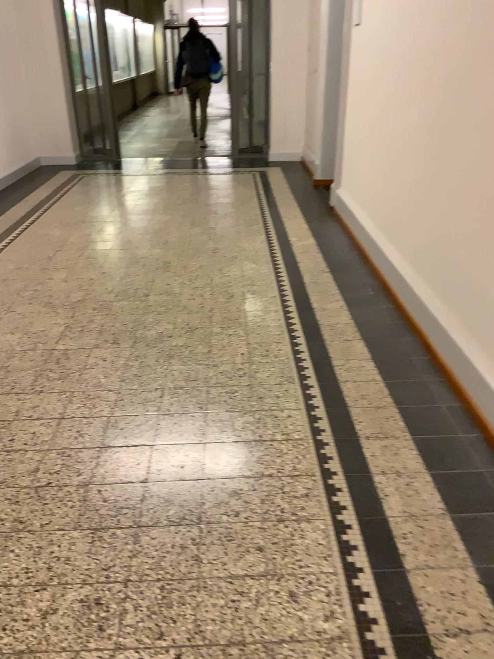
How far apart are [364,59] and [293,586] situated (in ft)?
12.0

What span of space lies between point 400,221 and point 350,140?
156cm

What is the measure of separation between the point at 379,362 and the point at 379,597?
133 cm

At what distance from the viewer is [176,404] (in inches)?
94.2

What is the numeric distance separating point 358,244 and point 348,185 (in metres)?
0.64

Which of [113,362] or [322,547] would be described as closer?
[322,547]

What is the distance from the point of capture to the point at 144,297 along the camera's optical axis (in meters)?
3.46

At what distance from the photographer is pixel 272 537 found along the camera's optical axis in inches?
68.3

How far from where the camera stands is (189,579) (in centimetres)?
160

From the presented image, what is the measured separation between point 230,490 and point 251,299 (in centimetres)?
166

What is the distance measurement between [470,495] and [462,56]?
176cm

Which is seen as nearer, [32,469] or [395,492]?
[395,492]

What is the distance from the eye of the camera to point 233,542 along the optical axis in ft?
5.64

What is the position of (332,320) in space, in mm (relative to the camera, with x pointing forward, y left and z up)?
(3130, -485, 51)

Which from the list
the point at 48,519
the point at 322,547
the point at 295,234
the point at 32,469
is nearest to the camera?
the point at 322,547

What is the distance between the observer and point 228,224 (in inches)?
190

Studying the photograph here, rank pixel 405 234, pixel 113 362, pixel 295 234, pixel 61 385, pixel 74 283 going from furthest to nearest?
pixel 295 234
pixel 74 283
pixel 405 234
pixel 113 362
pixel 61 385

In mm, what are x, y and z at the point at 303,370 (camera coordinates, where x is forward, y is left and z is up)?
(2645, -272, -194)

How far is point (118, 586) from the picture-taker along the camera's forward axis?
158cm

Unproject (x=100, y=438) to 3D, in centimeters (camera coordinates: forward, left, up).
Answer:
(218, 58, -43)

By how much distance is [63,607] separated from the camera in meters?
1.52

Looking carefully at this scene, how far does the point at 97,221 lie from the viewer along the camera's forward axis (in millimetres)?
4939

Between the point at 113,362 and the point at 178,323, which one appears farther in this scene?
the point at 178,323
